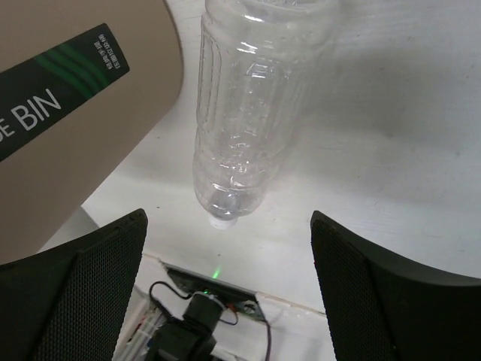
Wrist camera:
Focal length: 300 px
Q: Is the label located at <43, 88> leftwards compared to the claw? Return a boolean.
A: True
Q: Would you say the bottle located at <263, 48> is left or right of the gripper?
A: right
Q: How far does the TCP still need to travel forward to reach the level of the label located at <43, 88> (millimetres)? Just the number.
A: 35
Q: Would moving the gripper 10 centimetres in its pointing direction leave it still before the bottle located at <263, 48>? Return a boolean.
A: False
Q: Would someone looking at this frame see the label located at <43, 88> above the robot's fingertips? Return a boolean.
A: True
